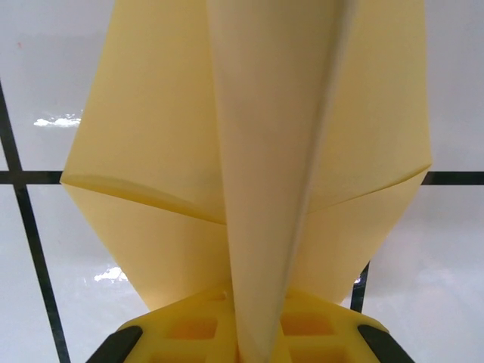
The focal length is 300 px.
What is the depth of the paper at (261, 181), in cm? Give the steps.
Physical size ≈ 9.7 cm
Edge pixels: (62, 181), (420, 181)
Size in pixels = 420 − 62 = 358 px
Depth = focal length × physical size / size in pixels = 300 × 9.7 / 358 = 8.1 cm
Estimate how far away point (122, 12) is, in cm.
6.7
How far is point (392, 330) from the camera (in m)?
0.098
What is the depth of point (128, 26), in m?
0.068
